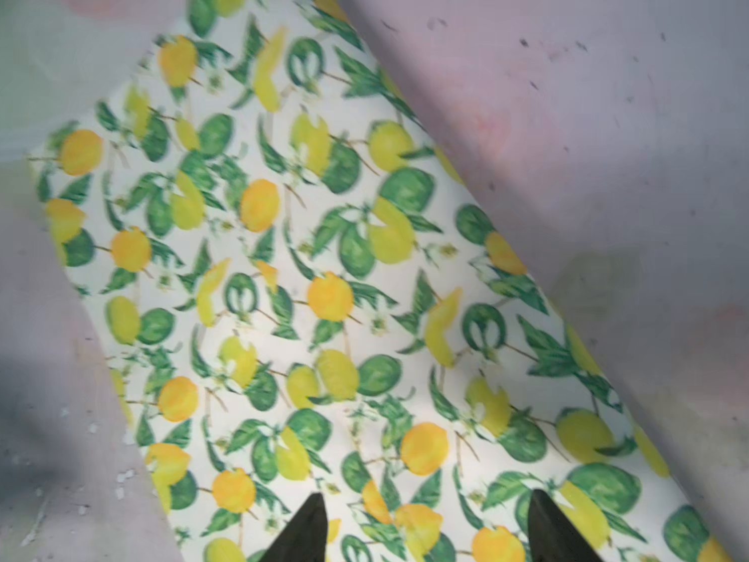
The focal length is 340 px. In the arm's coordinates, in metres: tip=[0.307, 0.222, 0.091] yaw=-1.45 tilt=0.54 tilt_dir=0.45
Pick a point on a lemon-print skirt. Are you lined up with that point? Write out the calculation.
Lemon-print skirt: pixel (339, 344)
Spot straight below the gripper: (445, 433)
Offset right in the picture ~ -0.052 m
Offset up in the picture ~ 0.039 m
Picture right, in the arm's axes = (cos(yaw), sin(yaw)) = (cos(-1.45), sin(-1.45)) = (0.121, -0.993)
Picture up, in the arm's axes = (-sin(yaw), cos(yaw)) = (0.993, 0.121)
Move = offset right * picture right + offset up * picture up = -0.052 * (0.121, -0.993) + 0.039 * (0.993, 0.121) = (0.032, 0.056) m
Target = tip + move = (0.307, 0.222) + (0.032, 0.056) = (0.339, 0.278) m
Length of the move = sqrt(0.032**2 + 0.056**2) = 0.064 m
Lined up (within 0.02 m)? 0.064 >= 0.02, so no
